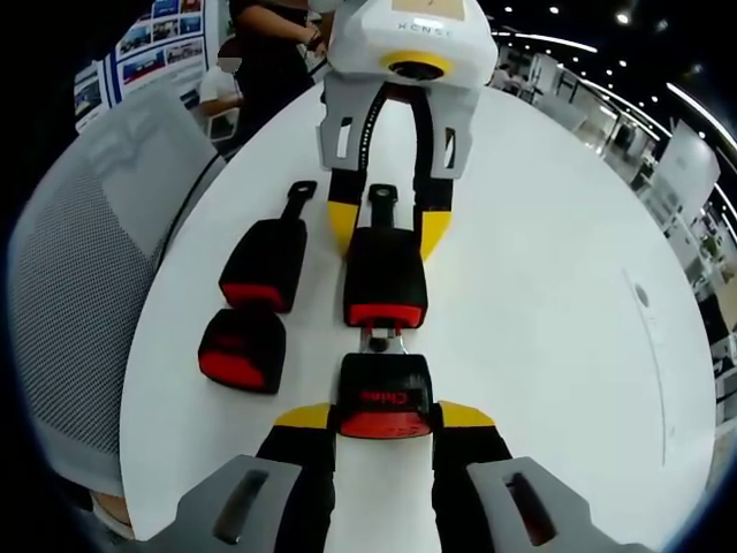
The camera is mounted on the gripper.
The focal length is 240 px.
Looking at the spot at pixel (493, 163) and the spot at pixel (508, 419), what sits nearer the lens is the spot at pixel (508, 419).
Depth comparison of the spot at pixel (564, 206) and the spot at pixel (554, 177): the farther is the spot at pixel (554, 177).
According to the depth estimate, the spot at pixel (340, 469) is 4 inches from the camera.
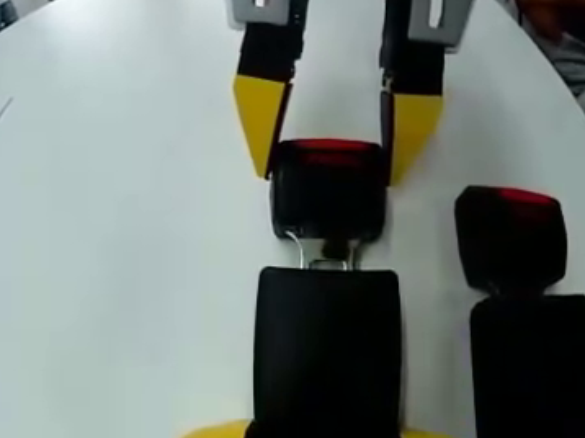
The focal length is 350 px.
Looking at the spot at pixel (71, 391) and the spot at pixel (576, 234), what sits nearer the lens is the spot at pixel (71, 391).
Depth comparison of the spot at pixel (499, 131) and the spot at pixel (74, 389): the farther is the spot at pixel (499, 131).
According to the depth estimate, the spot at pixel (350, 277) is 5 inches from the camera.
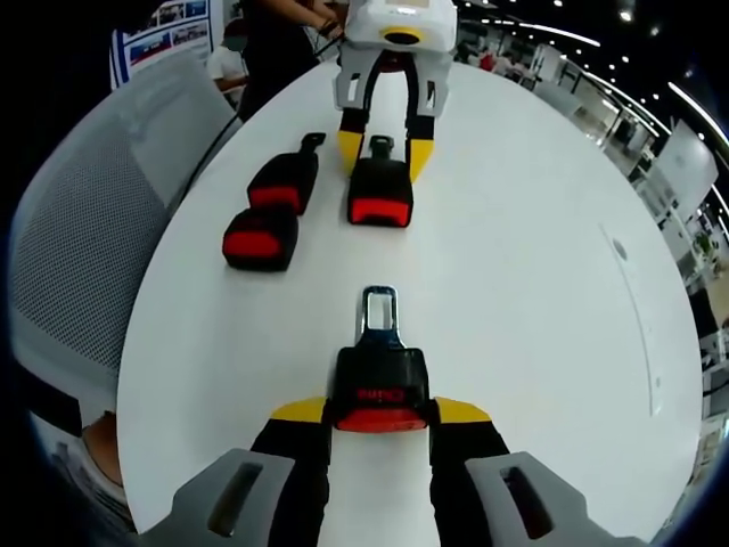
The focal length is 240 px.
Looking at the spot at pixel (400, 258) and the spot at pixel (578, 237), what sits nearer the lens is the spot at pixel (400, 258).
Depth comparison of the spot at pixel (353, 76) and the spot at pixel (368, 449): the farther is the spot at pixel (353, 76).
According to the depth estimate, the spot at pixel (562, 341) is 6 inches from the camera.
